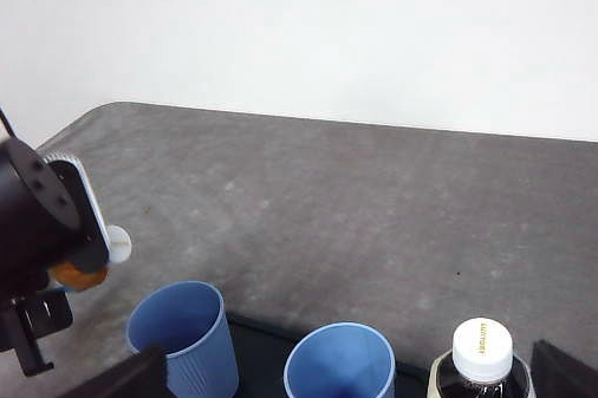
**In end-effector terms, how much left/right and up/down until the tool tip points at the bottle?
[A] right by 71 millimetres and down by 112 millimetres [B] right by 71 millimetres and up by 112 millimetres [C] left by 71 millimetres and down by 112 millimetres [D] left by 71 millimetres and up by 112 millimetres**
[A] right by 71 millimetres and down by 112 millimetres

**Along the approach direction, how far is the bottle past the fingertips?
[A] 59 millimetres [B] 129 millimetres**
[B] 129 millimetres

